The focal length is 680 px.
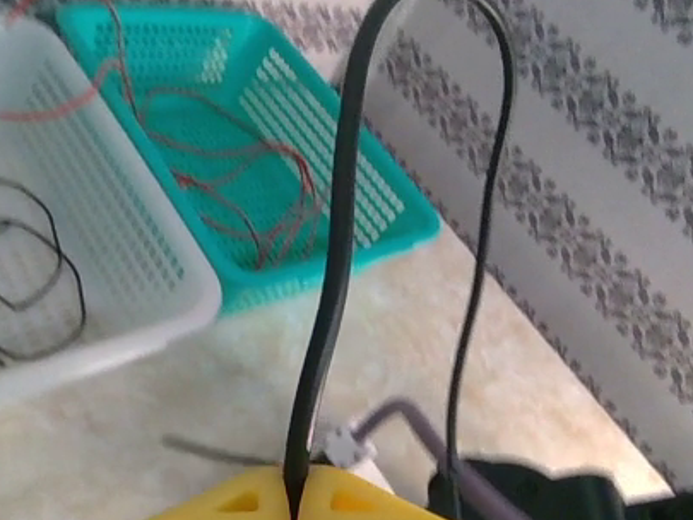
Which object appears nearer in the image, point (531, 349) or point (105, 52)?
point (105, 52)

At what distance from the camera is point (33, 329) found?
1.599 ft

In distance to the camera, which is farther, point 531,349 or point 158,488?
point 531,349

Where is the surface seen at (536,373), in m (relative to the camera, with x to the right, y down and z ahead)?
(0.204, 0.123, 0.747)

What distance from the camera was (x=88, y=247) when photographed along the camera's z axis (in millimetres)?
543

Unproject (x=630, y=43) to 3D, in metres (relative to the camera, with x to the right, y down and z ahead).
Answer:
(0.299, -0.229, 0.736)

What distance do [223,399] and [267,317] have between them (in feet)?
0.336

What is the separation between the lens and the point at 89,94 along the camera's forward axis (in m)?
0.538

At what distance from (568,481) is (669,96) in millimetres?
600

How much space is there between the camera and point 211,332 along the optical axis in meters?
0.576

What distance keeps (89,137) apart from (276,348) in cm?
24.0

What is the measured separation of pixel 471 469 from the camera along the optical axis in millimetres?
254

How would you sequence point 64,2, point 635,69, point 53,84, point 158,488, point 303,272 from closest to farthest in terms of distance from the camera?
point 158,488 < point 303,272 < point 53,84 < point 64,2 < point 635,69

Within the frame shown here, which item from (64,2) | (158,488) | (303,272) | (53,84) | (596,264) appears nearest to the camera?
(158,488)

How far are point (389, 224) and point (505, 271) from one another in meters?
0.274

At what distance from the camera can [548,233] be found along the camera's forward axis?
845mm

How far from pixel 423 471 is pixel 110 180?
1.179 feet

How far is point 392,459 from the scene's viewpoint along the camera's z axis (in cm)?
57.9

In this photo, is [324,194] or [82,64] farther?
[324,194]

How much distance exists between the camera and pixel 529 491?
240 mm

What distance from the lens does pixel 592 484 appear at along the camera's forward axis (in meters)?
0.232

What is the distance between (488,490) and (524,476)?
0.014 metres

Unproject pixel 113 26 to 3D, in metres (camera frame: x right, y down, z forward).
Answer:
(-0.229, -0.230, 0.644)
